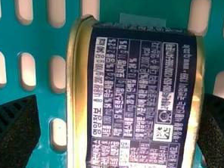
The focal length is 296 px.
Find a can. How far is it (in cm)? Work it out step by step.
Position in the image: (139, 136)
Opposite edges: (66, 123), (198, 130)
Apparent span = √((198 − 66)² + (130 − 123)²) = 132 px
Actual span ≈ 5.3 cm
Depth = focal length × actual span / apparent span = 296 × 5.3 / 132 = 11.9 cm
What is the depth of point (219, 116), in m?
0.12
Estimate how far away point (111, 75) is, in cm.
11.1
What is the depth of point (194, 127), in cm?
11.7
